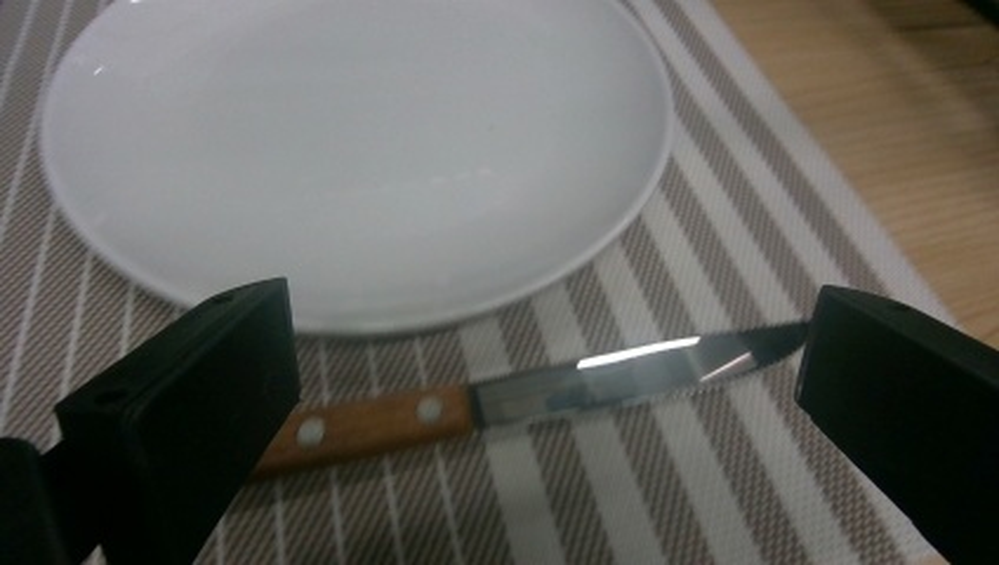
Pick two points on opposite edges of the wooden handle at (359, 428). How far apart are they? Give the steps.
True size ≈ 1.2 cm
Opposite edges: (355, 404), (365, 454)
Apparent size = √((365 - 355)² + (454 - 404)²) = 51 px
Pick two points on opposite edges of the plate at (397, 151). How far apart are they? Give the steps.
True size ≈ 17.7 cm
Opposite edges: (45, 167), (663, 167)
Apparent size = 663 - 45 = 618 px
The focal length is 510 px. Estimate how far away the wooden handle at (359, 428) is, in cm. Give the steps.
Distance from the camera = focal length · true size / apparent size = 510 · 1.2 / 51 = 12.0 cm
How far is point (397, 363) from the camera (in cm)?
13.7
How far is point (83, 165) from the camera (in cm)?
14.7
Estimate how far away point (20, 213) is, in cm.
15.5
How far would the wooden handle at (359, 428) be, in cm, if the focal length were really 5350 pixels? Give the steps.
Distance from the camera = focal length · true size / apparent size = 5350 · 1.2 / 51 = 125.9 cm
